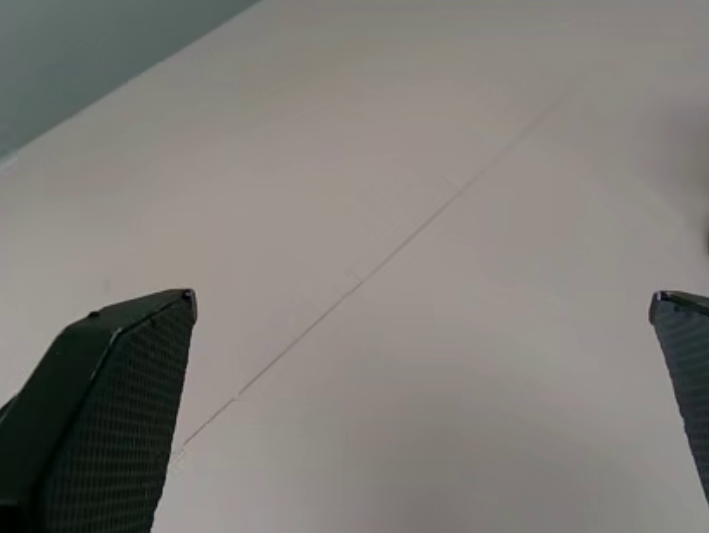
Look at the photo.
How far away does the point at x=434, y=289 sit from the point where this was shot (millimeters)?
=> approximately 397 millimeters
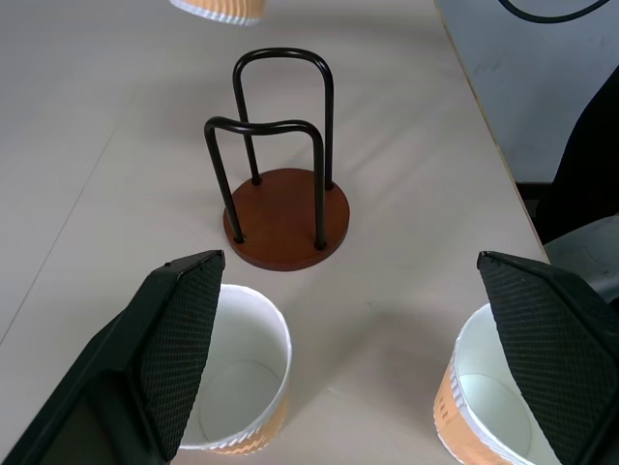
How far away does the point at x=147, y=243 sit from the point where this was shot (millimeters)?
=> approximately 316 millimeters
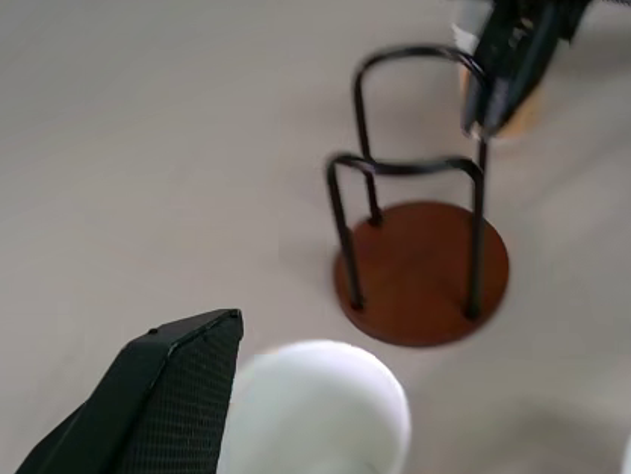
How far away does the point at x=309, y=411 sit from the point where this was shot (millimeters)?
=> approximately 249 millimeters
